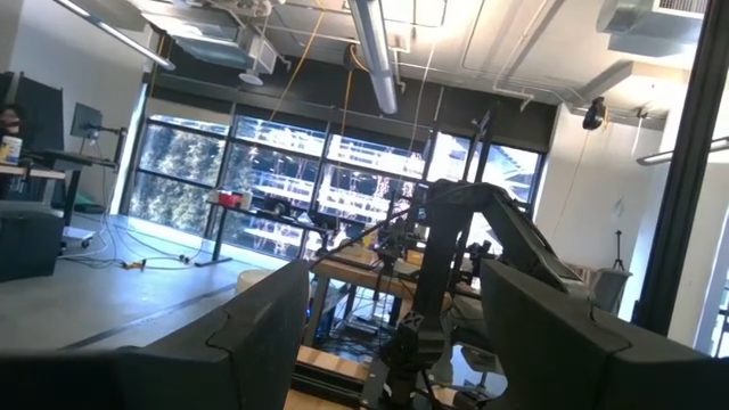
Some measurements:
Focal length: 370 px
Q1. Point (518,83) is how far from the camera? Give it in feet. Return JSON.
A1. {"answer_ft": 13.7}

Q2. Point (362,265) is how far from the camera? Give it in feet. Return JSON.
A2. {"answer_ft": 6.7}

Q3. Point (51,141) is how far from the camera? Give it in feet. Return JSON.
A3. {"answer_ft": 11.5}

Q4. Point (301,358) is how far from the camera? Give it in feet. Return JSON.
A4. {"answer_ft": 2.5}

Q5. Point (435,114) is how far from the camera? Give it in feet. Return JSON.
A5. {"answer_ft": 15.0}

